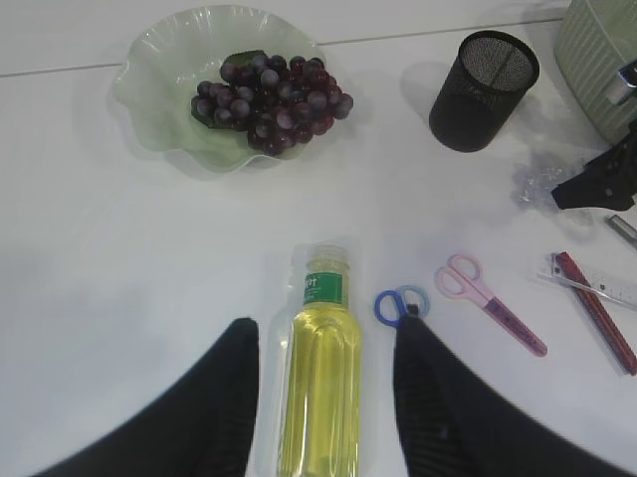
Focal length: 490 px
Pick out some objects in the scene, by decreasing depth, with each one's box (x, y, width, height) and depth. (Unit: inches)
1. light green basket: [555, 0, 82, 144]; 21.6 in
2. black mesh pen holder: [429, 31, 110, 121]; 21.6 in
3. light green bowl: [113, 5, 211, 167]; 21.1 in
4. clear plastic ruler: [536, 254, 101, 57]; 19.7 in
5. dark grape bunch: [191, 55, 162, 101]; 19.6 in
6. pink scissors: [436, 254, 111, 103]; 19.2 in
7. blue scissors: [374, 285, 56, 43]; 18.8 in
8. dark red pen: [555, 252, 82, 124]; 18.8 in
9. yellow-green bottle: [278, 245, 83, 232]; 15.2 in

